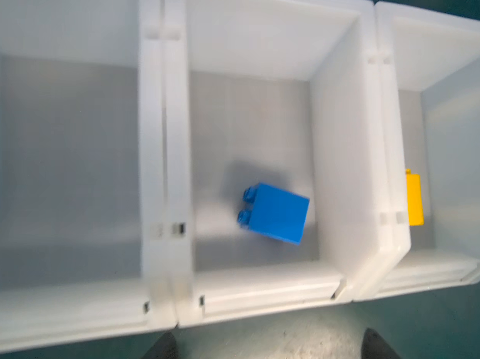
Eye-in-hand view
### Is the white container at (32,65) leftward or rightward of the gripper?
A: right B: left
B

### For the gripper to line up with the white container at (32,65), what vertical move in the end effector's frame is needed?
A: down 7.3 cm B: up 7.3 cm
B

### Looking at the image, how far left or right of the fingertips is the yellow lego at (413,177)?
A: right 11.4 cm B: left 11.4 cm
A

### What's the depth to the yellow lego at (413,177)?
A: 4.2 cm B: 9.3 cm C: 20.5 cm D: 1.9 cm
C

